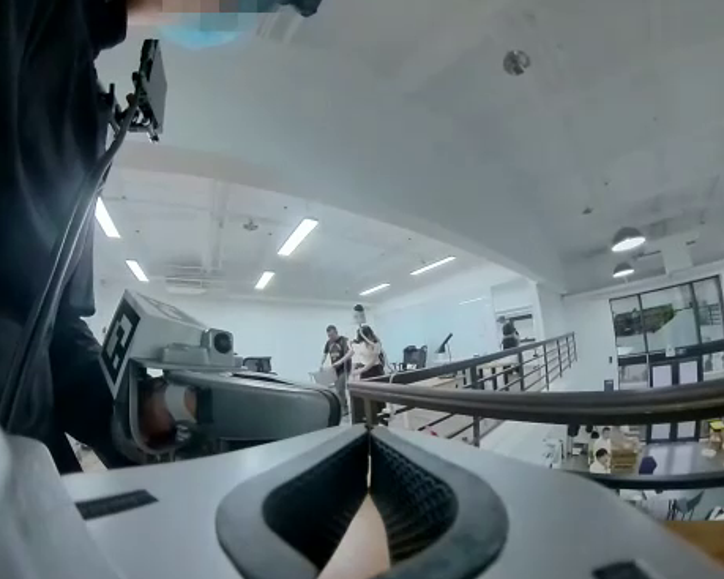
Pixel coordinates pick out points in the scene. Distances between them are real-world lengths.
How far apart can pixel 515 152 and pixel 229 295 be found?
689.6 cm

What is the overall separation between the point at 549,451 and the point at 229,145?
19.064ft

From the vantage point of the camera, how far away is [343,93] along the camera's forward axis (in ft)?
5.87

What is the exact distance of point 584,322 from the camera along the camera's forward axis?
17.532ft

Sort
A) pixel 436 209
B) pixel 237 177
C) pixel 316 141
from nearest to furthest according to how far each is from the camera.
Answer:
pixel 237 177, pixel 316 141, pixel 436 209

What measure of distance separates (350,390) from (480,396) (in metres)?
0.78

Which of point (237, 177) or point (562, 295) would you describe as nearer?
point (237, 177)

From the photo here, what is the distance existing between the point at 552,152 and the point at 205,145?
392.7 centimetres

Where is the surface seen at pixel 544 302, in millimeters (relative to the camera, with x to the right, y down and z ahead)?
(4172, 208, 4616)

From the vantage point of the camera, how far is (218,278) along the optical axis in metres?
5.91

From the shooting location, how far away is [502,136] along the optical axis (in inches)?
96.79

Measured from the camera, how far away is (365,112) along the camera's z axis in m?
1.88

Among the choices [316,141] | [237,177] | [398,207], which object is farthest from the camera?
[398,207]

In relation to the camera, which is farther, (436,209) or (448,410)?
(436,209)

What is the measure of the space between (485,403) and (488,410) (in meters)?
0.03

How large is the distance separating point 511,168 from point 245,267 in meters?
6.33

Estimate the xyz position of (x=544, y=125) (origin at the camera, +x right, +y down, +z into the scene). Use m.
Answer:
(2.171, -2.062, 2.179)

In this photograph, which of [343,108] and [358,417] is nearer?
[358,417]

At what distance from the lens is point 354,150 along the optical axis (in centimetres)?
167.1

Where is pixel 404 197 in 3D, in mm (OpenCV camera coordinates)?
(335, -739, 1857)

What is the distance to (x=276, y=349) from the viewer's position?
20.882 ft

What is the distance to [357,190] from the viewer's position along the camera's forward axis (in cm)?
157.2

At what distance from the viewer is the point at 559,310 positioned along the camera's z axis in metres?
5.28
